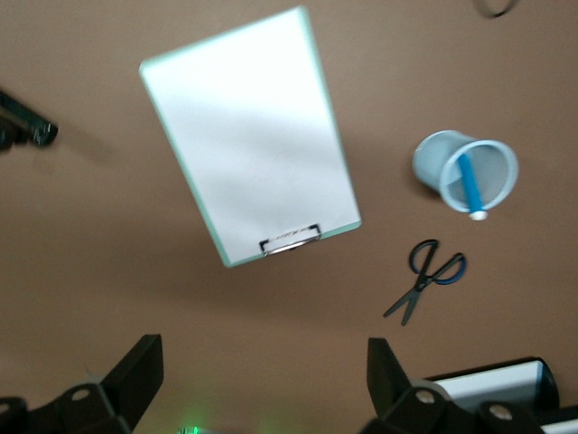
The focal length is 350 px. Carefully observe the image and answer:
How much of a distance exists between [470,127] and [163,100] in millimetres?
423

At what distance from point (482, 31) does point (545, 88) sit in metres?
0.12

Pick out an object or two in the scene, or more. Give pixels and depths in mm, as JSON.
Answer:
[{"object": "cup", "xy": [433, 163], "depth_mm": 445}, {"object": "marker", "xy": [469, 185], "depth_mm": 433}]

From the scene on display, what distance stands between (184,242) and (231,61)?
0.27 metres

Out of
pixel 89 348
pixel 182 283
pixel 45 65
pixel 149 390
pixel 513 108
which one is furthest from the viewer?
pixel 89 348

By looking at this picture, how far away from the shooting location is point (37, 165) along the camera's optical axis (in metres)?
0.49

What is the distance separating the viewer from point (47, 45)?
1.424ft

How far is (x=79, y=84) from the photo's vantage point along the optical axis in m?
0.45

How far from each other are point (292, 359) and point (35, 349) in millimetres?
442

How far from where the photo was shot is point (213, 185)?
505 mm

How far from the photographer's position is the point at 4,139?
1.281ft

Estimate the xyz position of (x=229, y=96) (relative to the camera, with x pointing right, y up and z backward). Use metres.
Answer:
(-0.082, 0.162, -0.463)

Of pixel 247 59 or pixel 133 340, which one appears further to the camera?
pixel 133 340

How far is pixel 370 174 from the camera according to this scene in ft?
1.67

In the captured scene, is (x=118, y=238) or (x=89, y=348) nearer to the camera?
(x=118, y=238)

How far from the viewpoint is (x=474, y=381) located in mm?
630

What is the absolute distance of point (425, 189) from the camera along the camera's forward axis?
1.707ft

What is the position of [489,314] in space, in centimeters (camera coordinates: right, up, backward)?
(34.6, -16.6, -60.3)
